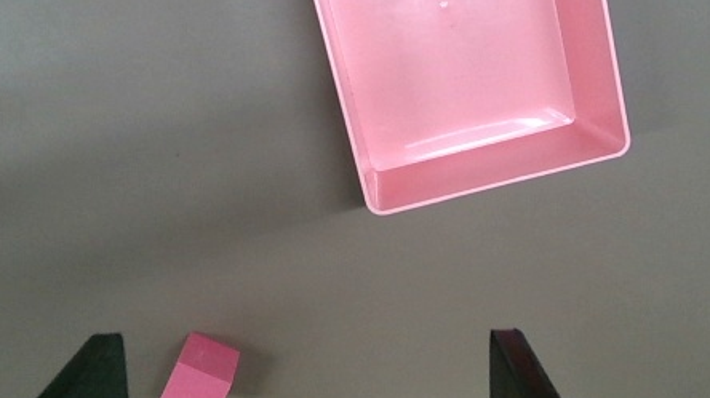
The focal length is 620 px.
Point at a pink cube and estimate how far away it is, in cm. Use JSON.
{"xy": [197, 387], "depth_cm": 63.3}
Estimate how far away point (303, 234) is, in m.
0.662
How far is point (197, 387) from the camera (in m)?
0.633
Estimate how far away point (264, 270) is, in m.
0.670
